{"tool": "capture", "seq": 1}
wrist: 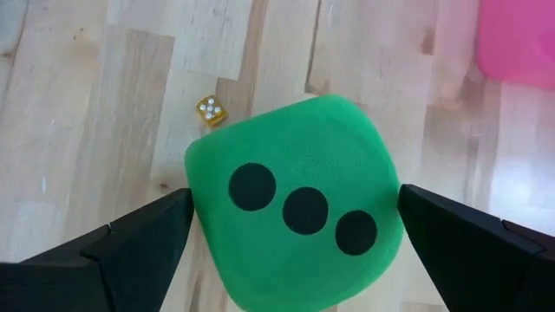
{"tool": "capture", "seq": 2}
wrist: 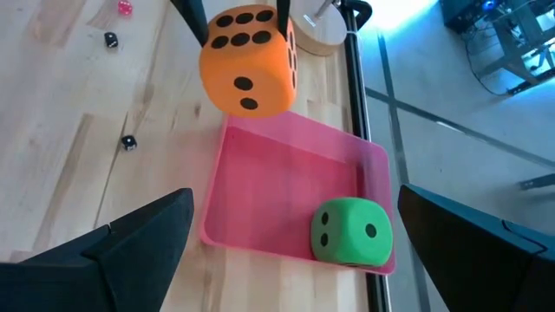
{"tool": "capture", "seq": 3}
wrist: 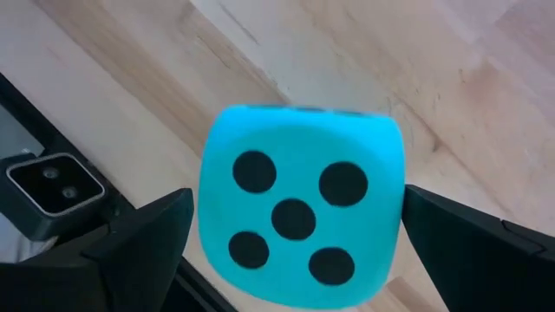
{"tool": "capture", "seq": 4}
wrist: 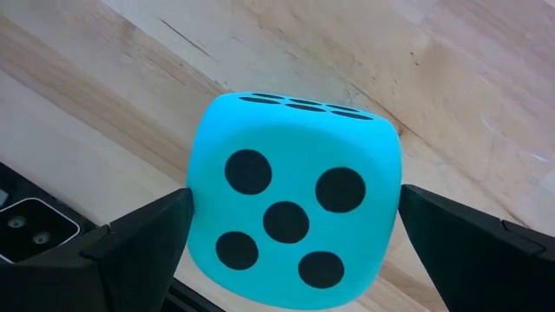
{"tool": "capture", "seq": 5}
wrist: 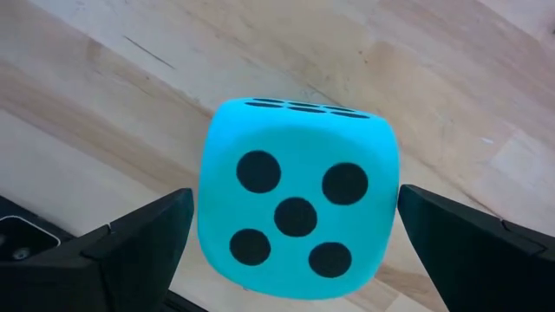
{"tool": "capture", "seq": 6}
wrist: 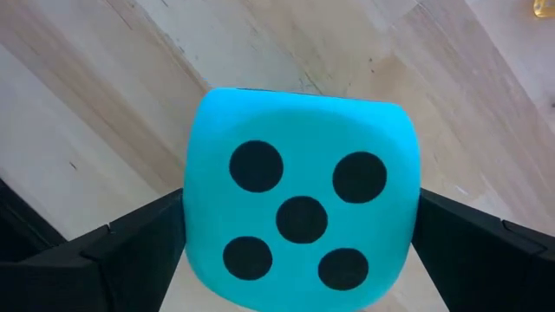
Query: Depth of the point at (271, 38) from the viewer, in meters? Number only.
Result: 0.155
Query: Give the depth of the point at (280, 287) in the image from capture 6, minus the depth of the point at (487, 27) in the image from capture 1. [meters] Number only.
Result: -0.106
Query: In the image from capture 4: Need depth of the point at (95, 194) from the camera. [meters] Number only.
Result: 0.206
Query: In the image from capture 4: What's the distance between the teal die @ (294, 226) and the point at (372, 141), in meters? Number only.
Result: 0.043
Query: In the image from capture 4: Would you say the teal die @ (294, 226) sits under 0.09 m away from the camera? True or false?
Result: false
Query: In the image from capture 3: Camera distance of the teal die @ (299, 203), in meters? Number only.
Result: 0.106
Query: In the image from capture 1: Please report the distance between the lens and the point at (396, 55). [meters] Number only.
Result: 0.197
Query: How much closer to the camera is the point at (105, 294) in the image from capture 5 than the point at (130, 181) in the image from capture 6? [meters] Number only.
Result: 0.114
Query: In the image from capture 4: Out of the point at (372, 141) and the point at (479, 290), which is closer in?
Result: point at (479, 290)
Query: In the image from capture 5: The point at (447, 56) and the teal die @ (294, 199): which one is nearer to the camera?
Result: teal die @ (294, 199)
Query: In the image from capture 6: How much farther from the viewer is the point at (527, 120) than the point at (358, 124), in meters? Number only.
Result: 0.069
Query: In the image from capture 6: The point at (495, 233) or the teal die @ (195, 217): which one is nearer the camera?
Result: point at (495, 233)
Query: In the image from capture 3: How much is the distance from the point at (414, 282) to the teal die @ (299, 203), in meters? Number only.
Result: 0.130
